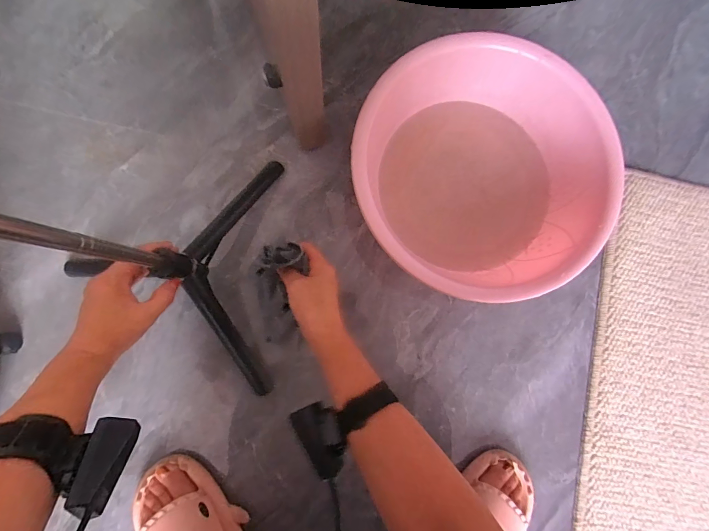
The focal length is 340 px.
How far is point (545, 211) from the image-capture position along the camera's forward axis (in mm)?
567

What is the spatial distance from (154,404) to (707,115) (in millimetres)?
1128

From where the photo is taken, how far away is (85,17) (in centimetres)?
57.5

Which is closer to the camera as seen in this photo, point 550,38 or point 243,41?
point 243,41

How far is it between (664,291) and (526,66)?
442mm

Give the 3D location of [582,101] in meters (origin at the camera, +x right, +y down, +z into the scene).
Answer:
(0.324, -0.233, 0.488)

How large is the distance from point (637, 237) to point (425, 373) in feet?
1.43

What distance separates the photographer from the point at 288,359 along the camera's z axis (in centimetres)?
54.9

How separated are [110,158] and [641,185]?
2.929 ft

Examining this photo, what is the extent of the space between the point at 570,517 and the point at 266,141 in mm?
775

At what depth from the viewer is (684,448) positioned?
56.7 centimetres

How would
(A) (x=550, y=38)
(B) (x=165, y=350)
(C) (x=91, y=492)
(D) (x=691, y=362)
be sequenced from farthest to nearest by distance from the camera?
(A) (x=550, y=38) → (D) (x=691, y=362) → (B) (x=165, y=350) → (C) (x=91, y=492)

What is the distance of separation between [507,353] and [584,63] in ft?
1.86

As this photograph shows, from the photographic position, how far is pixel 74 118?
55.1cm

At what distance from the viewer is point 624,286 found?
582 mm

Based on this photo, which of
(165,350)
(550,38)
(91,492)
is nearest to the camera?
(91,492)

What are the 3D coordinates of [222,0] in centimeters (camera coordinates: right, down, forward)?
(-22.5, -45.4, 59.0)

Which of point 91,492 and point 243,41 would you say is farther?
point 243,41

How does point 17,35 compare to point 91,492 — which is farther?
point 17,35

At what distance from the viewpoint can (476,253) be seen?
570 millimetres

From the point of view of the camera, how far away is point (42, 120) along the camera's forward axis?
0.55 meters

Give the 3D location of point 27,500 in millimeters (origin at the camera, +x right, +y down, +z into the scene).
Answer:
(-233, 168, 246)

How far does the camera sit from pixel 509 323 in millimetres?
566
